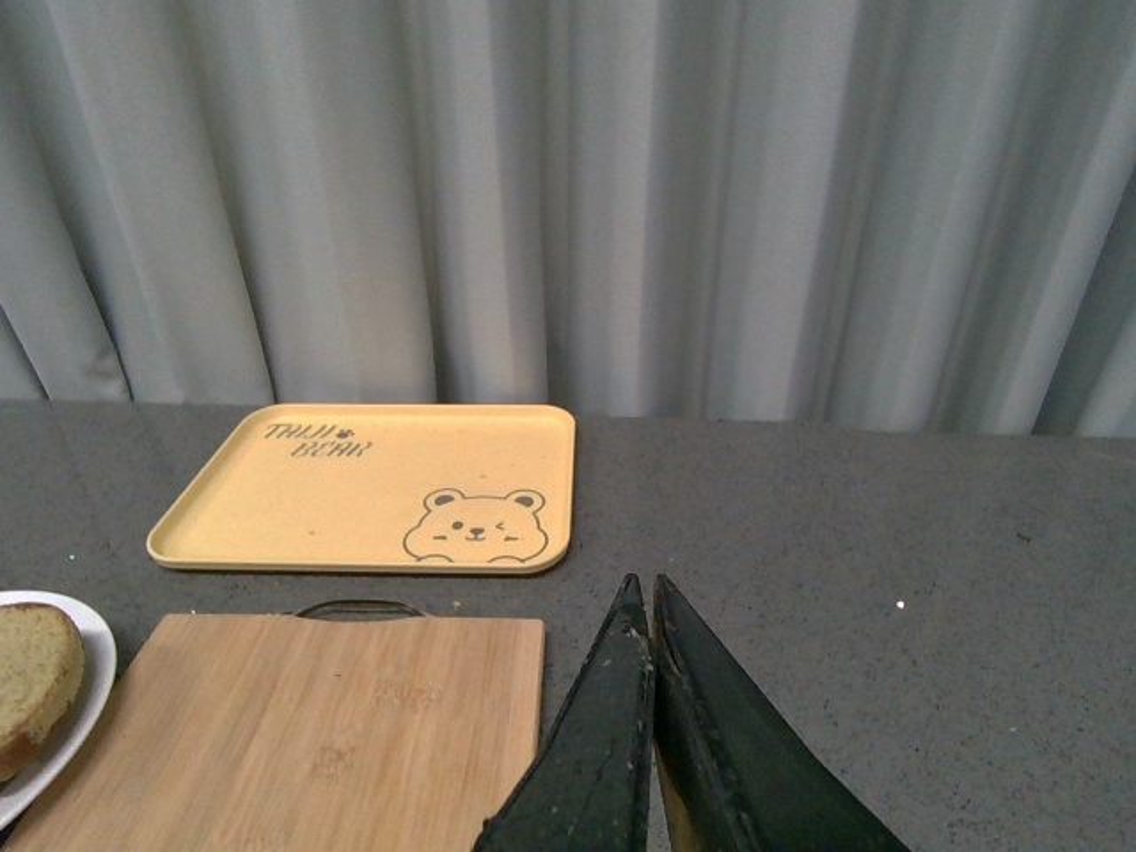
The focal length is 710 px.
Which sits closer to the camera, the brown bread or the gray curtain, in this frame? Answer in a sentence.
Of the brown bread and the gray curtain, nearest the camera position is the brown bread.

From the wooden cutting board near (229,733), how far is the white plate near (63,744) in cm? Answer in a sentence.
The 3D distance between the wooden cutting board near (229,733) and the white plate near (63,744) comes to 7.7 cm.

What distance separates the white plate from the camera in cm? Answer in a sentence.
The camera is separated from the white plate by 35.1 cm.

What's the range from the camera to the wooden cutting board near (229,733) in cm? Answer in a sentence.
The estimated depth of the wooden cutting board near (229,733) from the camera is 37.2 cm.

